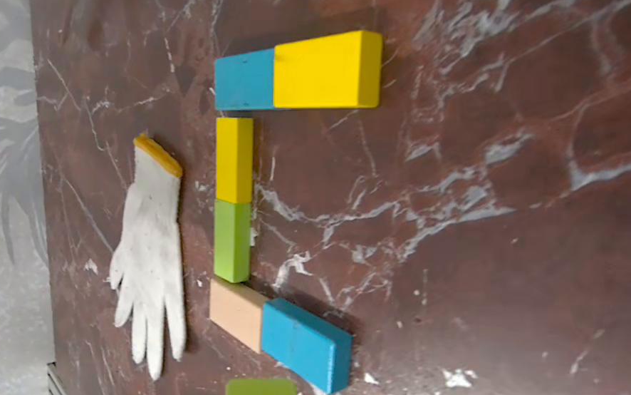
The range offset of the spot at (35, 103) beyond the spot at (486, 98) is fifty-three centimetres.
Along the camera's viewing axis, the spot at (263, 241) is thirty centimetres out.
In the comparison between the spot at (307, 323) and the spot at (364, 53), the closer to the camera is the spot at (364, 53).
